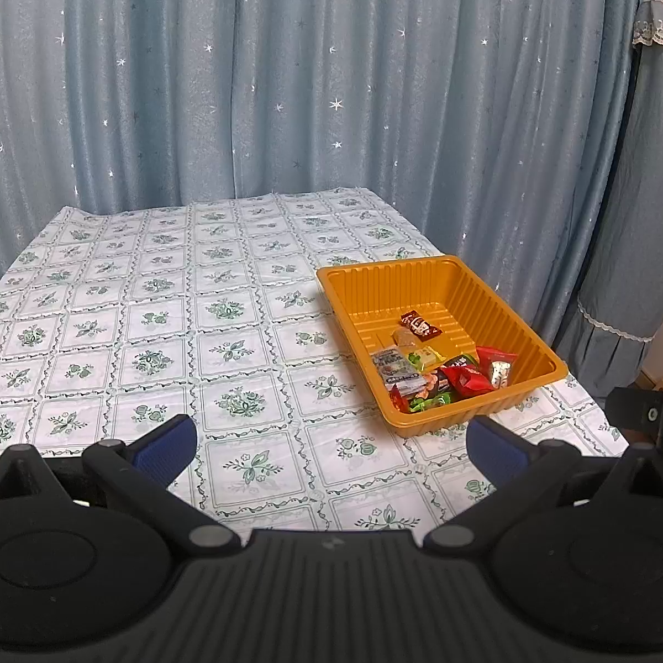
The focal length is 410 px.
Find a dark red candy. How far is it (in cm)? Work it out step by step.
Location: (418, 322)
Edge pixels: (403, 315), (434, 338)
Size in pixels = sqrt((434 - 403)**2 + (338 - 315)**2) = 39 px
Actual size ~ 5.4 cm
Depth = focal length * actual size / size in pixels = 410 * 5.4 / 39 = 56.8 cm
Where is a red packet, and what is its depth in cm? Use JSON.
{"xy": [469, 379], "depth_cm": 41.2}
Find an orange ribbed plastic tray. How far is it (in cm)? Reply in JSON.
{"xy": [509, 311], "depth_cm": 48.2}
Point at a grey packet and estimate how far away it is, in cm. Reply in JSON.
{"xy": [393, 367], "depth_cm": 44.6}
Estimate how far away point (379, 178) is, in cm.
110.2
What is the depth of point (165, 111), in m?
0.849
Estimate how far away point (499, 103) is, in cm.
102.5
